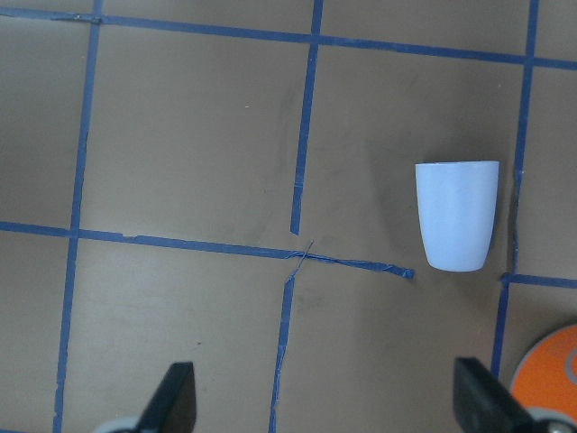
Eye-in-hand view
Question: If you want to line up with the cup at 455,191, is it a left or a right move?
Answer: The answer is right.

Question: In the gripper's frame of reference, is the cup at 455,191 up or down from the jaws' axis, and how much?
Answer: That's 5.8 cm up, gripper frame.

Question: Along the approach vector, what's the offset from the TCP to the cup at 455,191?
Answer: Close to 24.2 cm.

